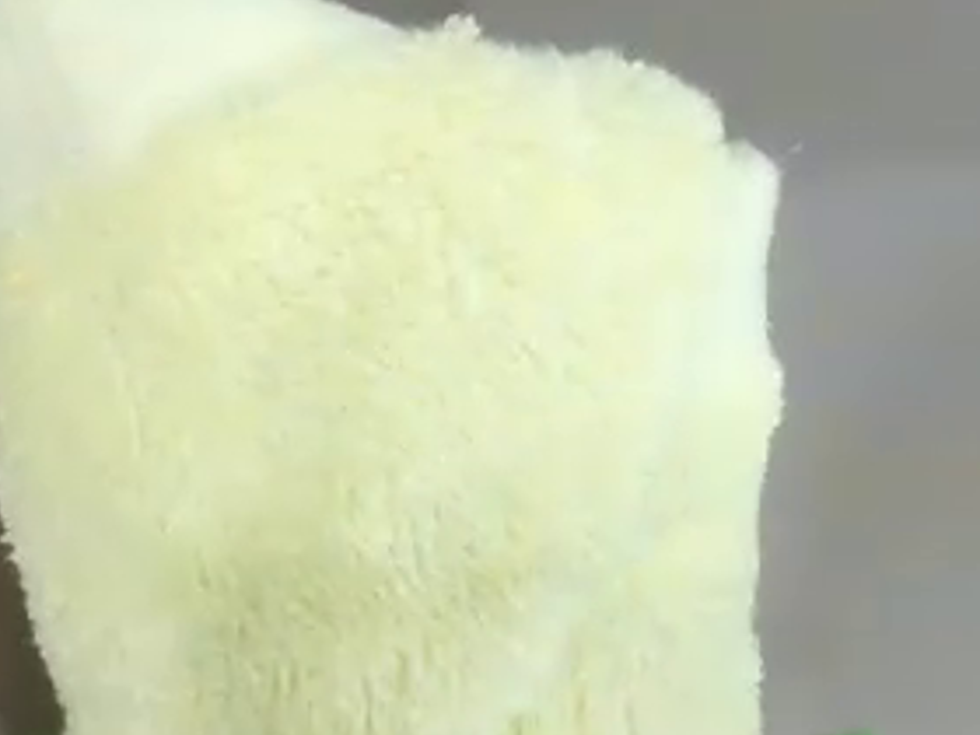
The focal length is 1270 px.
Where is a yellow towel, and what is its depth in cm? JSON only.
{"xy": [393, 684], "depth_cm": 10.3}
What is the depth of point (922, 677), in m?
0.297
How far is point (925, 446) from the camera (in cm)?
27.1
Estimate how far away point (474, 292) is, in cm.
9.6
